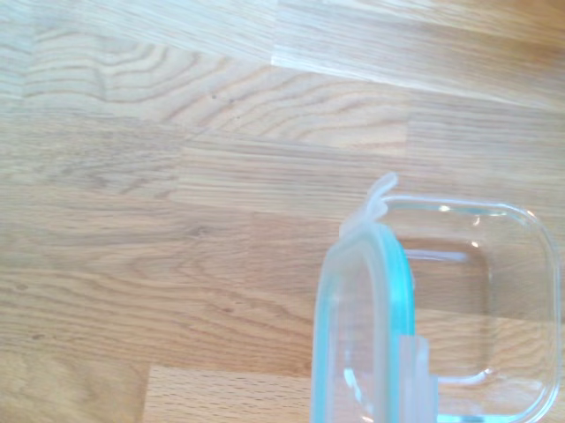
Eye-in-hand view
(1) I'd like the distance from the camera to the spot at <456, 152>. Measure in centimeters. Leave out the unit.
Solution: 37.2
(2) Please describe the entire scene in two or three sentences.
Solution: A wooden surface made of light brown planks with visible grain fills the view. Towards the lower right stands a clear, empty container with rounded corners, and a transparent lid with a turquoise seal and clip-like flaps stands on edge beside its opening. The rest of the surface is bare.
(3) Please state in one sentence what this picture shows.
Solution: The picture shows an empty, clear container on a wooden surface, with its clear lid, which has a turquoise seal, held upright over one side.
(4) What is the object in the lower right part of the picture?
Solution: A clear container with a lid
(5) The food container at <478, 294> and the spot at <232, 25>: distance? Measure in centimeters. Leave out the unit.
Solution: 24.5
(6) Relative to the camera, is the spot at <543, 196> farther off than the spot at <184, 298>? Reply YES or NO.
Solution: YES.
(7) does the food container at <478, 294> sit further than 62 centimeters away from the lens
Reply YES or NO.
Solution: NO.
